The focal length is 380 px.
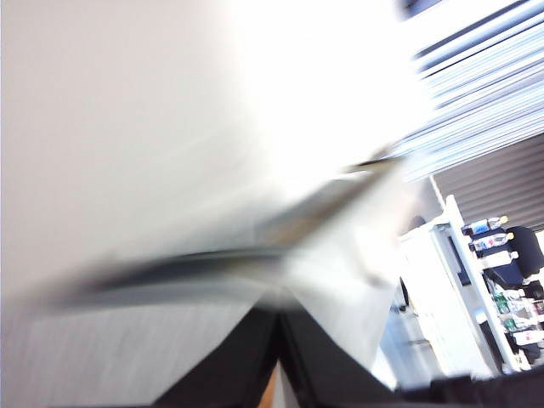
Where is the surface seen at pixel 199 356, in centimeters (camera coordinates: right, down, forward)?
(-6.3, 12.1, 30.7)

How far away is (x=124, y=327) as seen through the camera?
26.2cm

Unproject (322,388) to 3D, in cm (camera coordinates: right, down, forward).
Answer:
(0.8, 3.3, 6.9)

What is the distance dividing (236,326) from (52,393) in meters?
0.178

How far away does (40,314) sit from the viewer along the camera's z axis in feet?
0.724

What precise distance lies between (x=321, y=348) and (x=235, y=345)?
1.9 cm

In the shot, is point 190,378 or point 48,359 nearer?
point 190,378

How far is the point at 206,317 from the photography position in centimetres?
32.8

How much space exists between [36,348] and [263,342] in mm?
184

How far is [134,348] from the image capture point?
10.35 inches

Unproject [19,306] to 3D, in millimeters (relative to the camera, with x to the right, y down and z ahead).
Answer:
(-143, 56, 213)

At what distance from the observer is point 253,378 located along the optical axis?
8.1cm

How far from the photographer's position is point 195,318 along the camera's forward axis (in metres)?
0.317

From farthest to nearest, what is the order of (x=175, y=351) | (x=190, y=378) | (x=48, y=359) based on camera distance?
(x=175, y=351), (x=48, y=359), (x=190, y=378)

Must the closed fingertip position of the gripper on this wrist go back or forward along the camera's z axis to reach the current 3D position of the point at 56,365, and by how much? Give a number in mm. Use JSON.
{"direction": "forward", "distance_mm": 96}

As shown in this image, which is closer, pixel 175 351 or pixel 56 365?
pixel 56 365

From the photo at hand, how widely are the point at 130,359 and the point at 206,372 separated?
21.1cm

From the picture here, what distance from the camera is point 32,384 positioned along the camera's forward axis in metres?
0.206

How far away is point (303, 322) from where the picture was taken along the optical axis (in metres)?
0.094

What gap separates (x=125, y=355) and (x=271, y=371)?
0.192 metres

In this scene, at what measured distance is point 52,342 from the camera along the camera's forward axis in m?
0.221

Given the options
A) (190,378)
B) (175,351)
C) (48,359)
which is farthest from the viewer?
(175,351)

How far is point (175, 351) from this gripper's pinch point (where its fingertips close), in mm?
201

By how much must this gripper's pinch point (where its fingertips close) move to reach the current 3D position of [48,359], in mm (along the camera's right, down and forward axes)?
(-130, 57, 93)
